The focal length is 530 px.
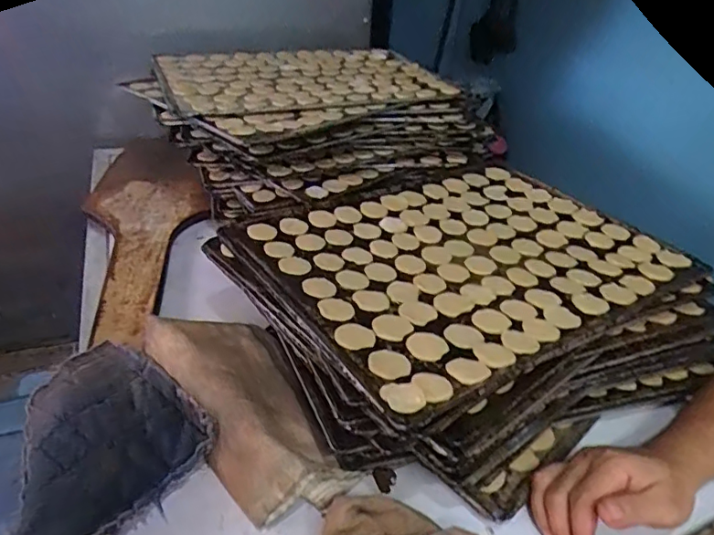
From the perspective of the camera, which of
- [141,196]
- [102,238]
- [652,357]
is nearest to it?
[652,357]

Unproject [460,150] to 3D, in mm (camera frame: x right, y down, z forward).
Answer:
(169, -192, 871)

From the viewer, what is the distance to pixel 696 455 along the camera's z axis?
464 mm

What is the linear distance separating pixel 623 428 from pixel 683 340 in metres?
0.12

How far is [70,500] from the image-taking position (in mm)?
393

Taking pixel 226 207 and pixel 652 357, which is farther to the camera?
pixel 226 207

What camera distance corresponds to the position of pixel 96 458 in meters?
0.43

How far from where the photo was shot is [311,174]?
762 millimetres

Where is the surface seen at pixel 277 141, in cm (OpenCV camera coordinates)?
(-10.1, -16.0, 67.6)

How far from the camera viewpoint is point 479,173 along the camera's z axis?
800mm

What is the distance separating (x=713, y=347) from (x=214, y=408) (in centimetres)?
54.9

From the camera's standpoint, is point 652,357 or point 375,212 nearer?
point 652,357

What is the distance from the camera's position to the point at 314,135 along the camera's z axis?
0.73 metres

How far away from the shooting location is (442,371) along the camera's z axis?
1.388ft

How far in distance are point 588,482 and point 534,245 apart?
0.28 metres

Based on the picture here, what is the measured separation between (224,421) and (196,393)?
0.04 m

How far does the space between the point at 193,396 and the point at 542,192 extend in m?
0.54

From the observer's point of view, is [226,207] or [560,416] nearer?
[560,416]

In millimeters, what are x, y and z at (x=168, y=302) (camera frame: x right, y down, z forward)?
(-240, 45, 680)

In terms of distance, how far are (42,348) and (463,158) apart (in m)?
1.05

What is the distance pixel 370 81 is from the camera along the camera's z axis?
90.6cm

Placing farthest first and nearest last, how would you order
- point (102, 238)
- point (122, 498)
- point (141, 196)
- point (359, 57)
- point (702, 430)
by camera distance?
point (359, 57)
point (141, 196)
point (102, 238)
point (702, 430)
point (122, 498)

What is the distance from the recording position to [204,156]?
30.80 inches
